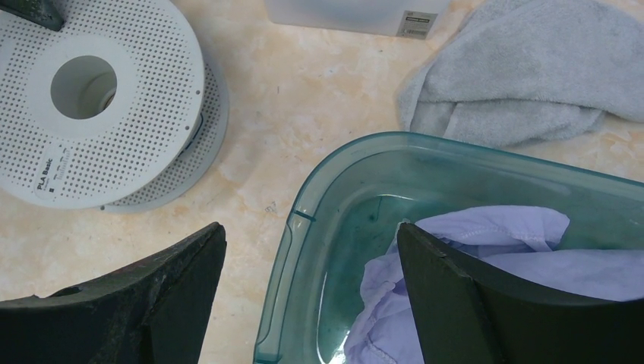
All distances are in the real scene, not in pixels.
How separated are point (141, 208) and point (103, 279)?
256 mm

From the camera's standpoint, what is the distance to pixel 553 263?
23.6cm

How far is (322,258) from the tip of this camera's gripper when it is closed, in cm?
16.2

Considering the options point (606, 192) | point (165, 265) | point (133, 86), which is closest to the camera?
point (165, 265)

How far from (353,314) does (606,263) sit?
0.20m

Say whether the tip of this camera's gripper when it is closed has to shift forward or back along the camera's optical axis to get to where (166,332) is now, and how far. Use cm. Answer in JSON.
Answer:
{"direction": "back", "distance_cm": 5.9}

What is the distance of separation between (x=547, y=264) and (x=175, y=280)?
251 millimetres

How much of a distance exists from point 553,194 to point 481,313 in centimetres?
21.6

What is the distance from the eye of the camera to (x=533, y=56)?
277 mm

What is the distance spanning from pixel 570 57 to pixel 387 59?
6.30 inches

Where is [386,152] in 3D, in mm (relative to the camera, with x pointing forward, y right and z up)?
(234, 46, 23)

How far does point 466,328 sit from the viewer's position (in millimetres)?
84

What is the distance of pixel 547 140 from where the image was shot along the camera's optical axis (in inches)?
11.97

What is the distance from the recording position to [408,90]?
0.30m

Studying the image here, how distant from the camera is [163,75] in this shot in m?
0.26

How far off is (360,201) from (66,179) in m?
0.24

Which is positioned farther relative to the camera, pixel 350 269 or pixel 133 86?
pixel 350 269

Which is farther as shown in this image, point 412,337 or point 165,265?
point 412,337

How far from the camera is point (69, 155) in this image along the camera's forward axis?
0.26 meters

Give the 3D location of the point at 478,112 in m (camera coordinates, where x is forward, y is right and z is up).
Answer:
(0.288, 0.138, 0.063)

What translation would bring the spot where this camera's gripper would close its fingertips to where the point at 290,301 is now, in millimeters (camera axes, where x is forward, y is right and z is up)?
(77, -18, -60)

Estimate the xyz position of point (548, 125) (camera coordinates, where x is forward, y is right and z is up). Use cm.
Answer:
(27.0, 18.8, 4.9)

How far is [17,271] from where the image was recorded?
1.017ft

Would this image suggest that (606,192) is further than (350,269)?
No

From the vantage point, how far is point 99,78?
29.3 centimetres

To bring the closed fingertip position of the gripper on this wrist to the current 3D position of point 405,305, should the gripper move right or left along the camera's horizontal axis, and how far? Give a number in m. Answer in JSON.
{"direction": "right", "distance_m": 0.063}

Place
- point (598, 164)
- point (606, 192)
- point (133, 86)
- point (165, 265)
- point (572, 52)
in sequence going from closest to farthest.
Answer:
point (165, 265)
point (606, 192)
point (133, 86)
point (572, 52)
point (598, 164)
